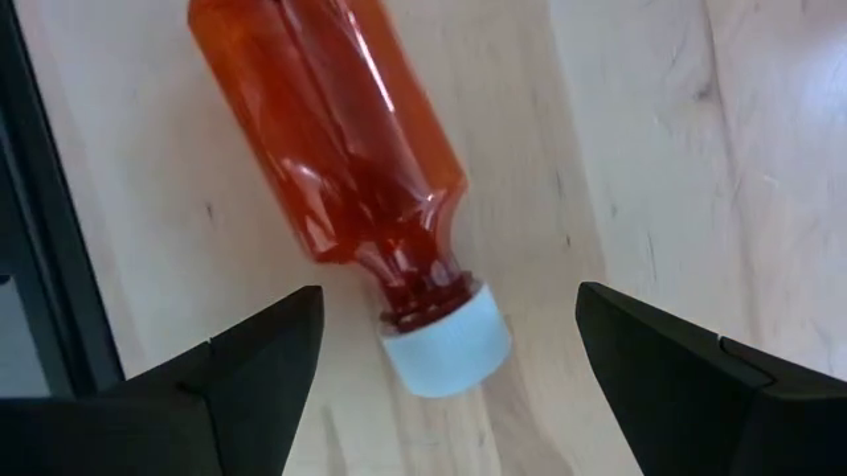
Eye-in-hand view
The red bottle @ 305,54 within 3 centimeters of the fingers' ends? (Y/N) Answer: N
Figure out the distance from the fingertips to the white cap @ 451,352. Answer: about 1.2 centimeters
